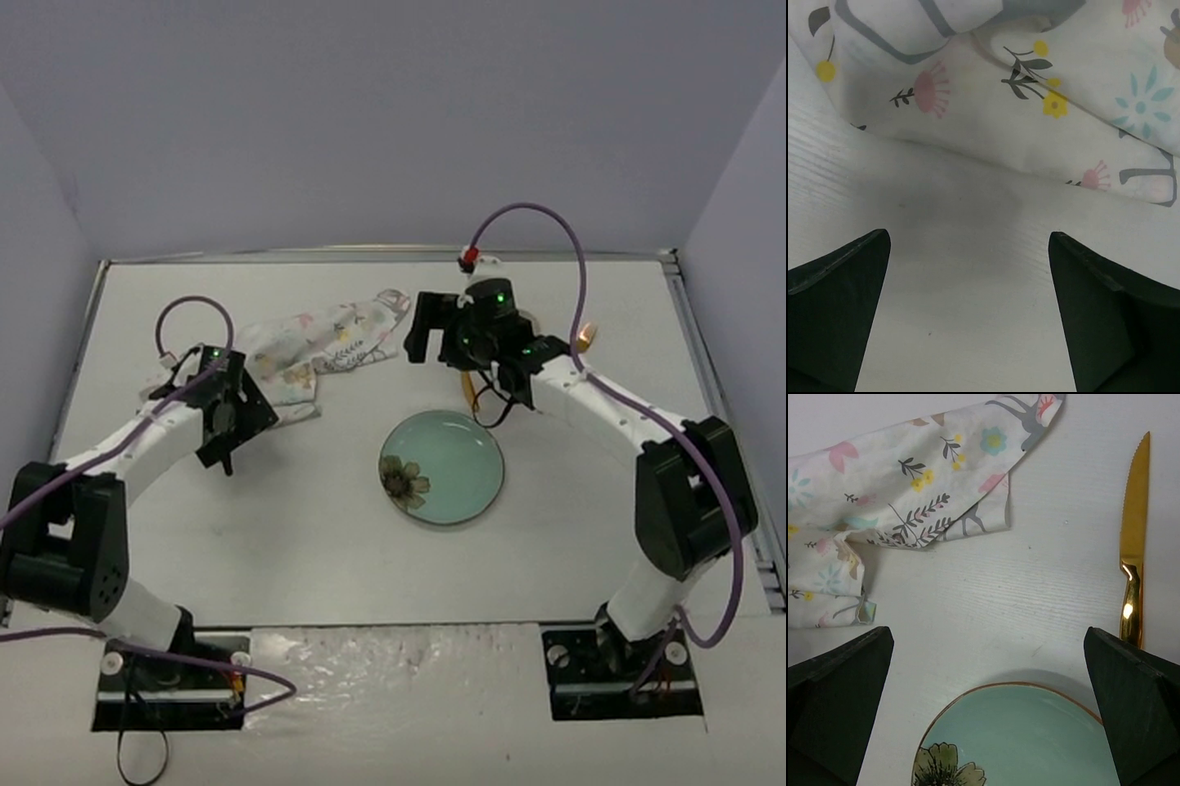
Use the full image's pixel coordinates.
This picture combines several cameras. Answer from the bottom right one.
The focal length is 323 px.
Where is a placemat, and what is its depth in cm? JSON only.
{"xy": [865, 534], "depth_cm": 35.5}
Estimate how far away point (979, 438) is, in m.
0.32
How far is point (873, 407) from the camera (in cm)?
37.7
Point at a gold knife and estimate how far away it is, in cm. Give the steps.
Position in the image: (1133, 541)
Opposite edges: (1119, 539), (1144, 540)
Span in the image = sqrt((1144 - 1119)**2 + (540 - 539)**2) = 25 px
Actual span ~ 2.0 cm
Depth = focal length * actual span / span in the image = 323 * 2.0 / 25 = 25.8 cm
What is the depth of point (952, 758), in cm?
29.0
